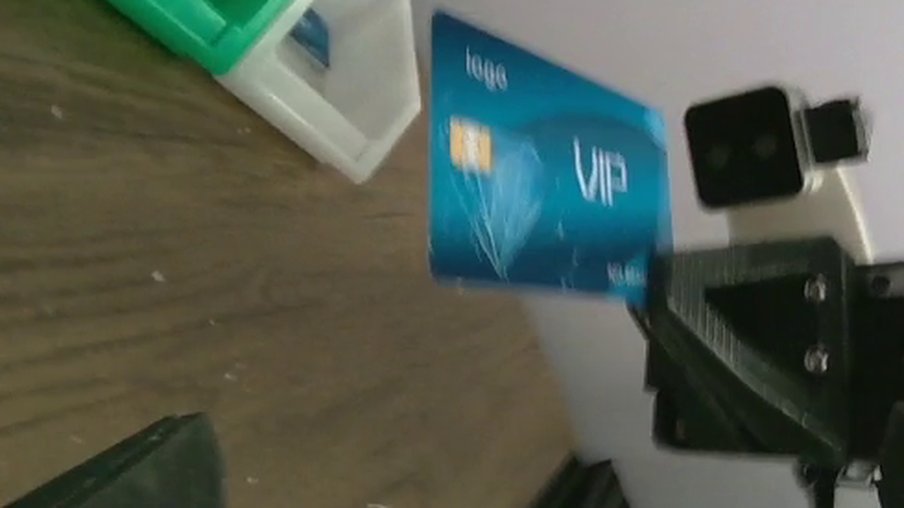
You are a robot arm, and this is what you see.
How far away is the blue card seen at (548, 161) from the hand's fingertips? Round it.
My estimate: 7 cm.

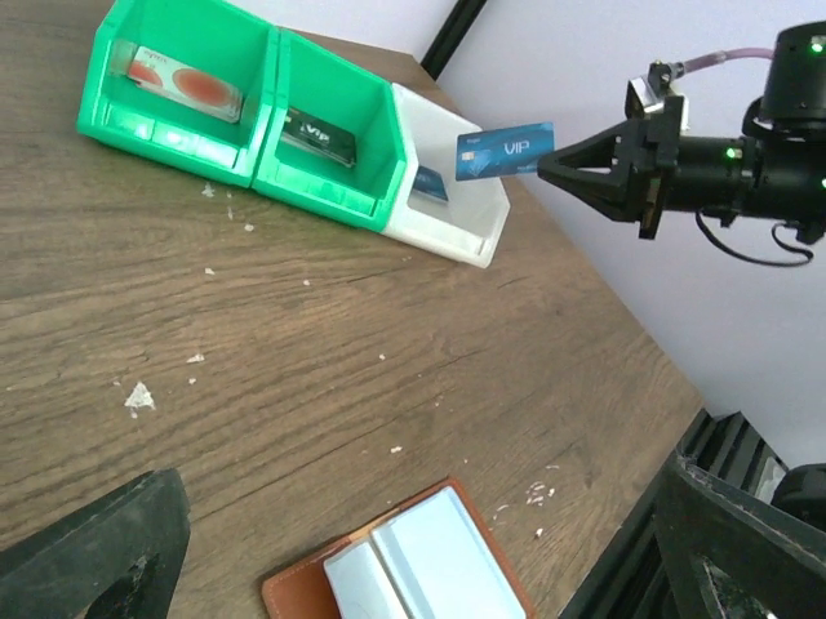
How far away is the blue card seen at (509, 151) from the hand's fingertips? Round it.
My estimate: 40 cm.

